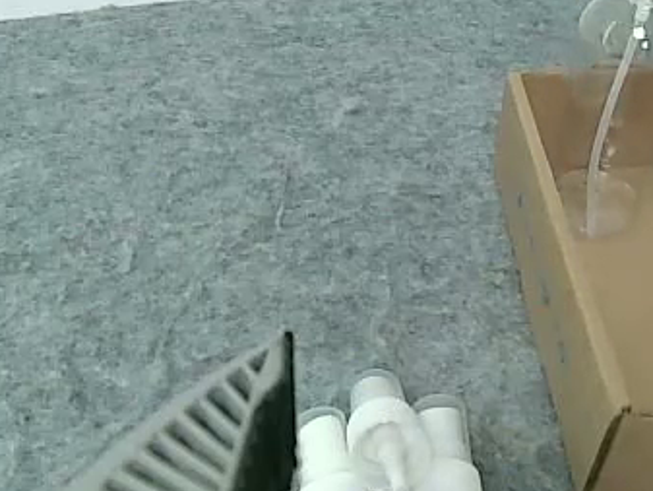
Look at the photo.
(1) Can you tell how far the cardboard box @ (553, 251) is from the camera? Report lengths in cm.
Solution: approximately 29.9 centimeters
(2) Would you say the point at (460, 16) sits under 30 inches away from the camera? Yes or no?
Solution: yes
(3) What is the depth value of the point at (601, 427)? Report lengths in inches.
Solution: approximately 9.9 inches
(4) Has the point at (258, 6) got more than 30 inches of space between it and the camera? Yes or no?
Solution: no
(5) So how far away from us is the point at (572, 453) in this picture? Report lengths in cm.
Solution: approximately 28.4 centimeters
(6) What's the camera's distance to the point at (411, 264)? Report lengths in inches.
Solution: approximately 14.4 inches
